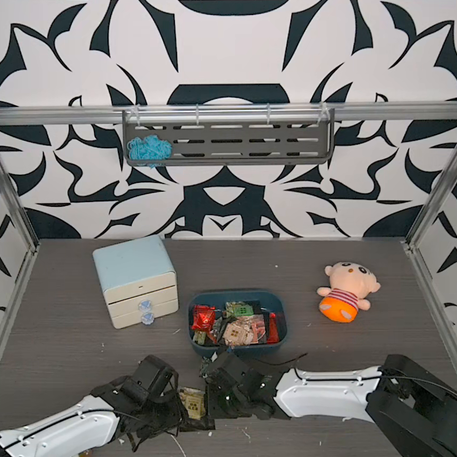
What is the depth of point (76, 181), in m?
1.11
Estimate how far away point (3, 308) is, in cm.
111.6
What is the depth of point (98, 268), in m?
0.95
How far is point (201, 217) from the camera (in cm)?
120.1
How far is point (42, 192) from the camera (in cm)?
112.9
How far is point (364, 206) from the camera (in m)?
1.18
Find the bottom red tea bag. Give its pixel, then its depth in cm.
(272, 338), 98.5 cm
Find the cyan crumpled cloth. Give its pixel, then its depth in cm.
(149, 150), 92.1 cm
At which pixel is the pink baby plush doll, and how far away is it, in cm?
(351, 284), 102.5 cm
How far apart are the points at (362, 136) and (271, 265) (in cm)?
40.5
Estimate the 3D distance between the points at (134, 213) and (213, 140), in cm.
35.6
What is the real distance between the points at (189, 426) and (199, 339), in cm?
21.1
